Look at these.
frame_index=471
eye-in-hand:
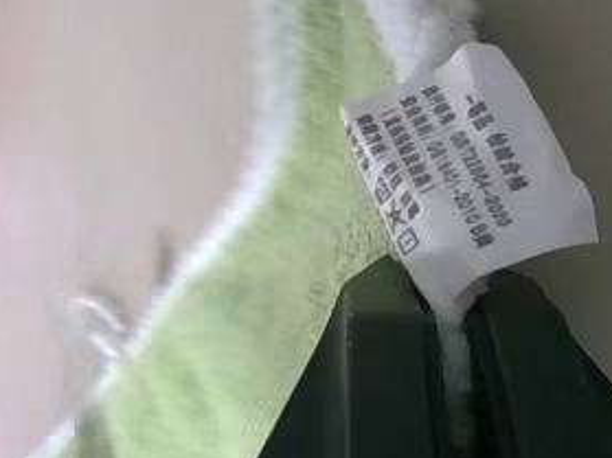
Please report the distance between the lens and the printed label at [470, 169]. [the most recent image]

Approx. 3.2 inches.

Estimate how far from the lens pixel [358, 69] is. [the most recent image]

Approx. 5.1 inches.

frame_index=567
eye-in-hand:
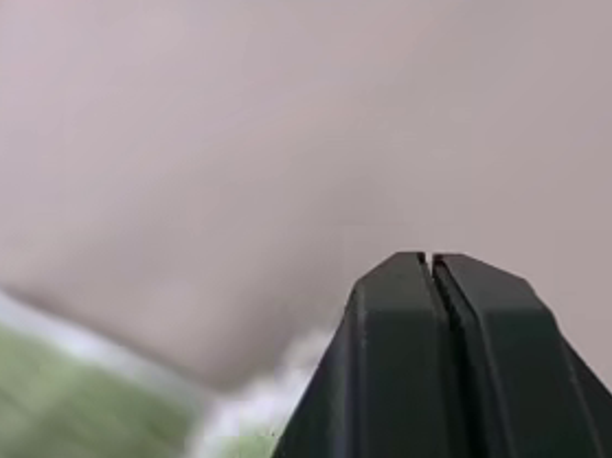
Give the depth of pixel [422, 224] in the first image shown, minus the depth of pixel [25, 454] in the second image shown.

-6.5 inches.

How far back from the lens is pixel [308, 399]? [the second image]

Approx. 2.9 inches.

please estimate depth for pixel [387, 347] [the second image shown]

Approx. 2.9 inches.

